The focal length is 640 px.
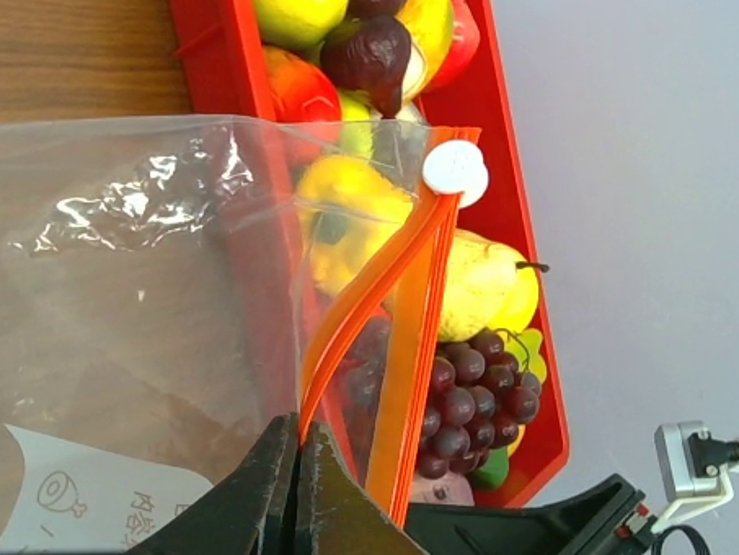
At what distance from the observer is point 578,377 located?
2.126 feet

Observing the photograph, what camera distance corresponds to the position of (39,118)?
32.4 cm

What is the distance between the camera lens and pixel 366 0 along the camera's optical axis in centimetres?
40.0

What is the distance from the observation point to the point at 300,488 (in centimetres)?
9.7

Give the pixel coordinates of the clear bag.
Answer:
(100,291)

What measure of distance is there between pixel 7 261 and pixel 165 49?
0.167 metres

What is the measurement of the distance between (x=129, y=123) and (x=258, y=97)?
0.073m

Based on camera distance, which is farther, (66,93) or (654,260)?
(654,260)

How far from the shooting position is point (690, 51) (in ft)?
1.775

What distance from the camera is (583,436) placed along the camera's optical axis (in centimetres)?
65.8

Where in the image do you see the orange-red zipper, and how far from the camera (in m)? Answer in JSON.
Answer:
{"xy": [364, 291], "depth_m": 0.146}

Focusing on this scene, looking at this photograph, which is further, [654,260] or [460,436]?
[654,260]

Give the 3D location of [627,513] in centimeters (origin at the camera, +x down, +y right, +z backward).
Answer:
(11.3, 12.4, -30.2)

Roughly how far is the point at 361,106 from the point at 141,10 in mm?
142

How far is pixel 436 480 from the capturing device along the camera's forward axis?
14.42 inches

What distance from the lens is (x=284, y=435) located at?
12.5 cm

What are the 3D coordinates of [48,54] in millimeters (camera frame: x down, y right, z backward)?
(-117, -169, -332)

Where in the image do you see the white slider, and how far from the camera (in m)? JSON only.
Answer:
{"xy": [455, 173], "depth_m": 0.167}

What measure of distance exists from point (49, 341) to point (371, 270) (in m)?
0.224

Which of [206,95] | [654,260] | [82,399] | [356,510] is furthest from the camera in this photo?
[654,260]
